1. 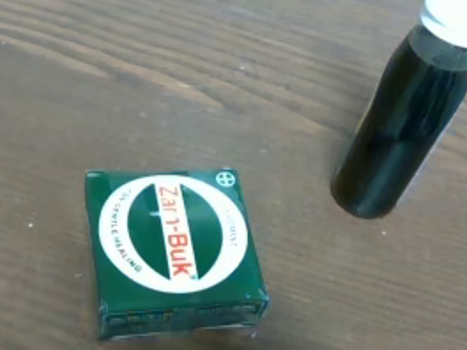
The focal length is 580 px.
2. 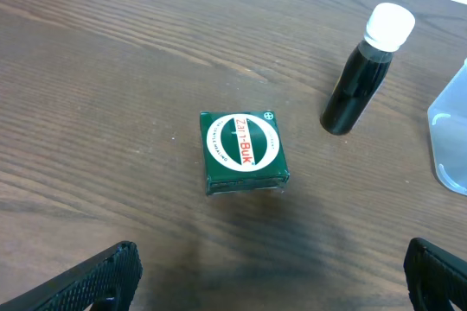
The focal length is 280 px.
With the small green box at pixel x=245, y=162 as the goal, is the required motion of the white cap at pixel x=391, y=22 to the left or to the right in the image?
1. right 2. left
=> 2
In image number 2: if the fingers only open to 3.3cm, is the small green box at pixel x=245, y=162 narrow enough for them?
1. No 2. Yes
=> 1
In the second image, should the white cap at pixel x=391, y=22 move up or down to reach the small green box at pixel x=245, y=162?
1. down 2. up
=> 1
